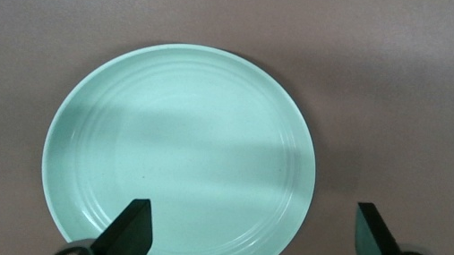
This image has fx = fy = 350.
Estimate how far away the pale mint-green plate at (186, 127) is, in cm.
26.2
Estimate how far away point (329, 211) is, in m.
0.31
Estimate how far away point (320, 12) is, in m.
0.28
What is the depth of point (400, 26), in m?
0.28
